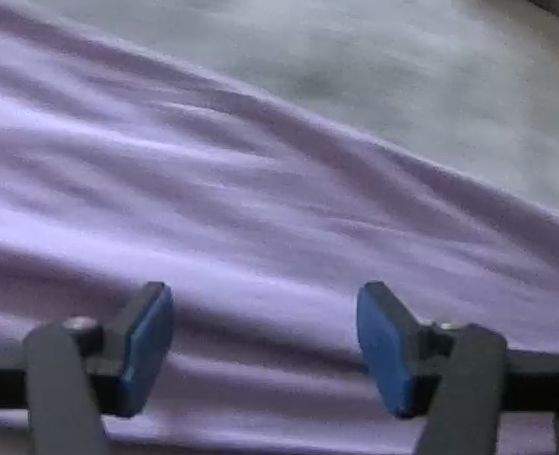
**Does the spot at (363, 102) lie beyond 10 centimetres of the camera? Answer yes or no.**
yes

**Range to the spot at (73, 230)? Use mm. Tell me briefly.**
Along the camera's viewing axis, the spot at (73, 230) is 186 millimetres out.

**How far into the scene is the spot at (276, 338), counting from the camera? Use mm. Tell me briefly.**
The estimated depth of the spot at (276, 338) from the camera is 188 millimetres.

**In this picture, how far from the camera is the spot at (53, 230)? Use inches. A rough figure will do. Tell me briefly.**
The spot at (53, 230) has a depth from the camera of 7 inches.

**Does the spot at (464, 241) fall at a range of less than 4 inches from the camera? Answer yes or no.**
no

